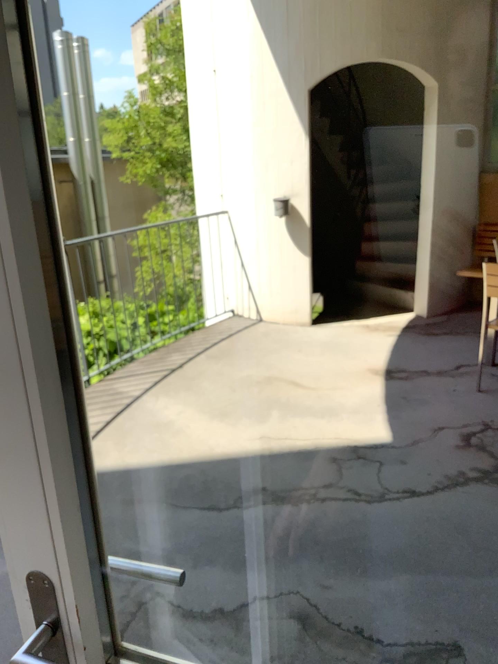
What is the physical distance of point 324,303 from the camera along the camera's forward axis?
7.54ft

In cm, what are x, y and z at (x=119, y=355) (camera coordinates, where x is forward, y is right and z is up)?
(145, -33, -8)

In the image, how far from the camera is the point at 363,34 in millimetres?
2281

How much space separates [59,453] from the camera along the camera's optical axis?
0.60 m

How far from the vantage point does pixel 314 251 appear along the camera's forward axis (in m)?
2.29

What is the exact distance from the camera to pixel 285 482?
6.63 ft

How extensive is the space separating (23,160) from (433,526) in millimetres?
1121

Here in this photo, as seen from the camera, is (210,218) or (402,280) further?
(402,280)

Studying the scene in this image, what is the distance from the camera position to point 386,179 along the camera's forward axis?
2.96ft

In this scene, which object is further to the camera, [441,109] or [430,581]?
[430,581]

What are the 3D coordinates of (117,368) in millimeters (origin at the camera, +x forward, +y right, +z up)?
(1465, -344, -114)

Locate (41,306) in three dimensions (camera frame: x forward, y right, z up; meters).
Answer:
(0.58, -0.21, 0.02)

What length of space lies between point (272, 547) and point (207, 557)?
9.8 inches

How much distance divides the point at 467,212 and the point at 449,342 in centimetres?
28

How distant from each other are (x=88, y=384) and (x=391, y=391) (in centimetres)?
78

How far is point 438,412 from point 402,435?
0.08 metres

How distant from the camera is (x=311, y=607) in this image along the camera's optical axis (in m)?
1.87

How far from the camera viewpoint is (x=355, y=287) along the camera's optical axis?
47.6 inches

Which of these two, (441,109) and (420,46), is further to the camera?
(420,46)

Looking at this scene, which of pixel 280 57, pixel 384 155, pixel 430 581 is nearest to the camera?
pixel 384 155

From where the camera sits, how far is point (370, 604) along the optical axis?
4.44ft

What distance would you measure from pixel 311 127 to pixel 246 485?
4.51 feet

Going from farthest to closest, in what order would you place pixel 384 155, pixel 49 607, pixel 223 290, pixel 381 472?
1. pixel 381 472
2. pixel 223 290
3. pixel 384 155
4. pixel 49 607
